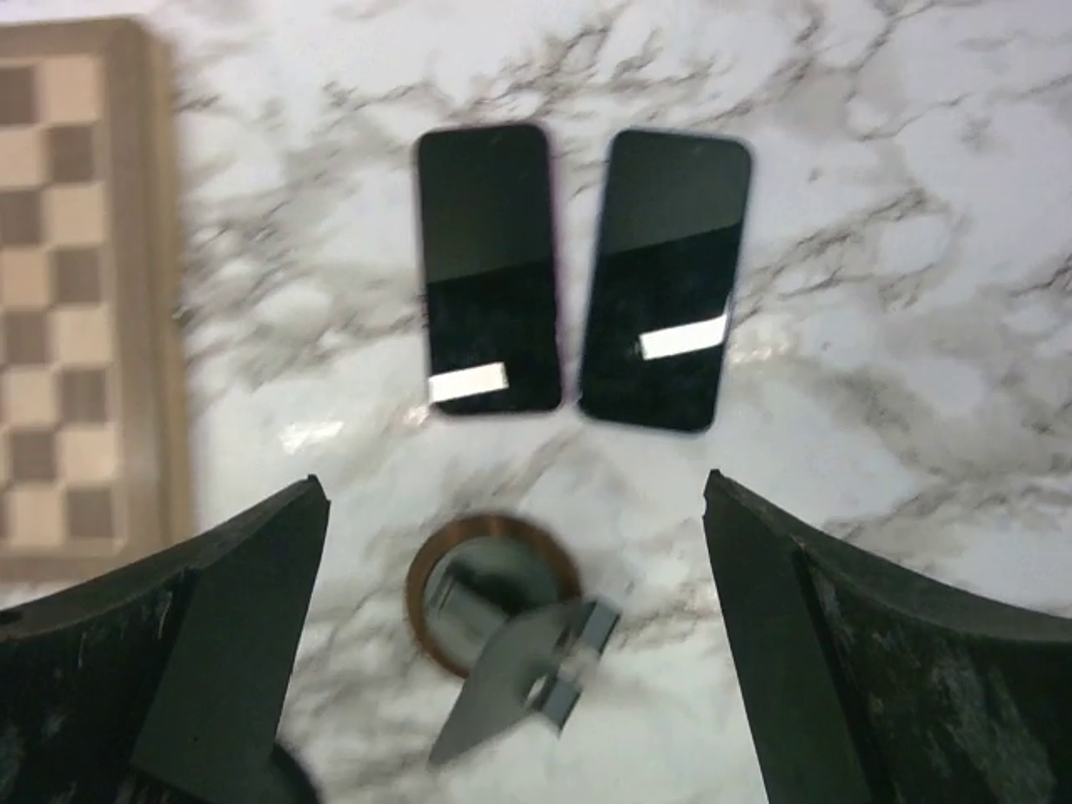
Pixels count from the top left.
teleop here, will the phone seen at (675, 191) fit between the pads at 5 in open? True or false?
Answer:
true
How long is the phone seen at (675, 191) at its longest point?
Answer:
about 5.7 in
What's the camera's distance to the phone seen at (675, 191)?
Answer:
about 12.8 in
